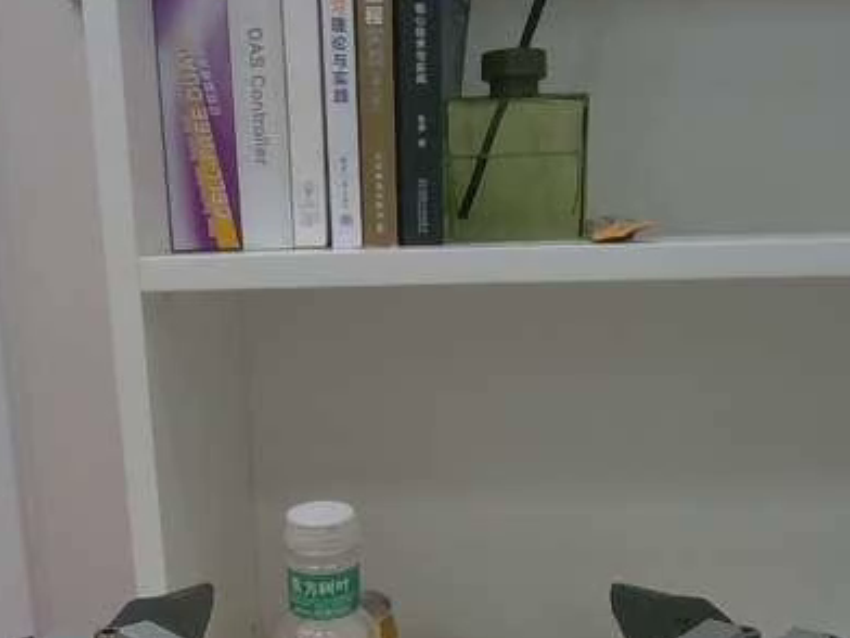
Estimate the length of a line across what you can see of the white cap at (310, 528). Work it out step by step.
True span ≈ 4.1 cm
Edge pixels: (285, 528), (358, 528)
Span in the image = 358 − 285 = 73 px
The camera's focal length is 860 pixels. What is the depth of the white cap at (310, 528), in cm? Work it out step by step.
Distance from the camera = focal length × true span ÷ span in the image = 860 × 4.1 ÷ 73 = 48.3 cm
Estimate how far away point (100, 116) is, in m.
0.44
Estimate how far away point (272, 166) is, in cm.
49.3
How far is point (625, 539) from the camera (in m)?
0.71
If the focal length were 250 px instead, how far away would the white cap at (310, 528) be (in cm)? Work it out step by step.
Distance from the camera = focal length × true span ÷ span in the image = 250 × 4.1 ÷ 73 = 14.0 cm
